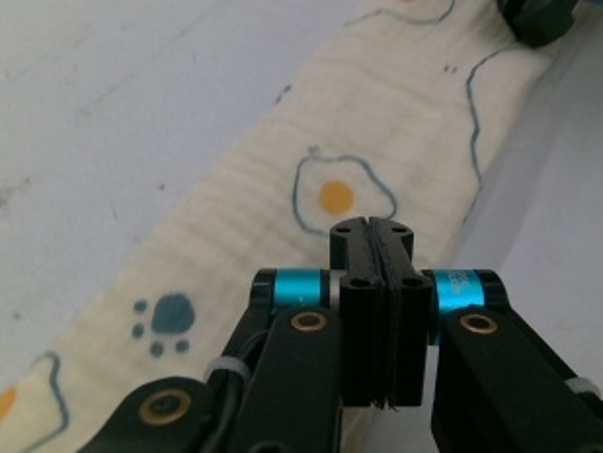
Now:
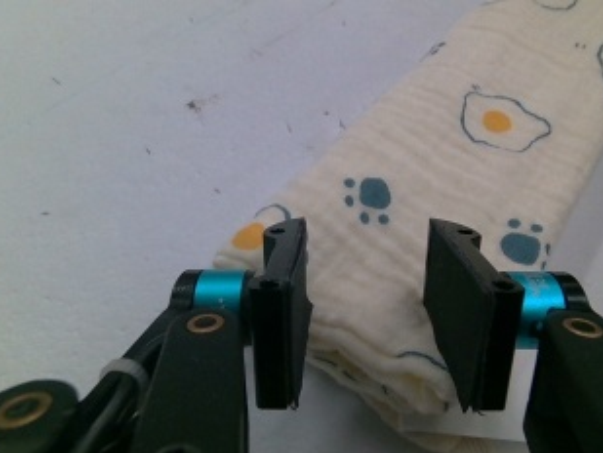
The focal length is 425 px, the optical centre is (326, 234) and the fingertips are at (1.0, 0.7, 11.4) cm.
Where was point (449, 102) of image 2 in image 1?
[279, 176]
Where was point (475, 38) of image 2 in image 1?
[322, 77]
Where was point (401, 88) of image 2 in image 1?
[226, 159]
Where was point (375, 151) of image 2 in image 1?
[180, 256]
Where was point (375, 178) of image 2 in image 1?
[175, 295]
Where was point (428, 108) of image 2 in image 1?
[253, 186]
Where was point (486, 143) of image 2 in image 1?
[321, 233]
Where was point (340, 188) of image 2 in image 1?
[128, 316]
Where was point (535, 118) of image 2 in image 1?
[383, 187]
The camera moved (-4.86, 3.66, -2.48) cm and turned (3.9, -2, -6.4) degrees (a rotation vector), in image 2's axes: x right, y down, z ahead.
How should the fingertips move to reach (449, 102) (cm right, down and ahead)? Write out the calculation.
In image 1: (279, 176)
Lens distortion: small
Corrected for the turn = (279, 176) rotated by (-3.9, 2, 6.4) degrees = (299, 201)
Shift in x = 299 - 449 = -150 px
Pixels from centre = 299 - 326 = -27 px
Depth = (focal length × move right - pixels from centre × move ahead) / shift = (425 × (-4.86) - (-27) × (-2.48)) / (-150) = (-2065.5 - 66.96) / (-150) = -2132.46 / (-150) = 14.2 cm
Right of the camera = (x - centre x) × depth / focal length = (449 - 326) × 14.2 / 425 = 4.1 cm
Down from the camera = (y - centre y) × depth / focal length = (102 - 234) × 14.2 / 425 = -4.4 cm
Offset = (right, down, depth) - fingertips = (4.1, -4.4, 14.2) - (1.0, 0.7, 11.4) = (3.1, -5.1, 2.8) cm
Would the fingertips close on that exact spot? no
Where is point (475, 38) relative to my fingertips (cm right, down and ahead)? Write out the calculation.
In image 1: (322, 77)
Lens distortion: small
Corrected for the turn = (322, 77) rotated by (-3.9, 2, 6.4) degrees = (352, 110)
Shift in x = 352 - 475 = -123 px
Pixels from centre = 352 - 326 = 26 px
Depth = (focal length × move right - pixels from centre × move ahead) / shift = (425 × (-4.86) - 26 × (-2.48)) / (-123) = (-2065.5 - (-64.48)) / (-123) = -2001.02 / (-123) = 16.3 cm
Right of the camera = (x - centre x) × depth / focal length = (475 - 326) × 16.3 / 425 = 5.7 cm
Down from the camera = (y - centre y) × depth / focal length = (38 - 234) × 16.3 / 425 = -7.5 cm
Offset = (right, down, depth) - fingertips = (5.7, -7.5, 16.3) - (1.0, 0.7, 11.4) = (4.7, -8.2, 4.9) cm
Would the fingertips close on that exact spot? no
